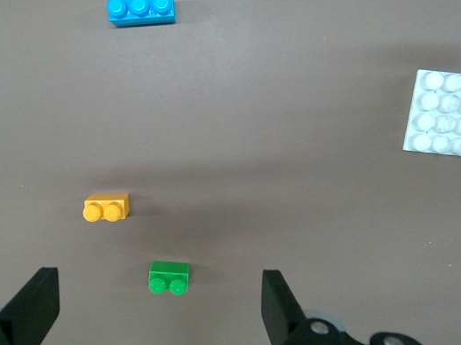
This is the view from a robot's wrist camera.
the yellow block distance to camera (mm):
518
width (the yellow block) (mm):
40
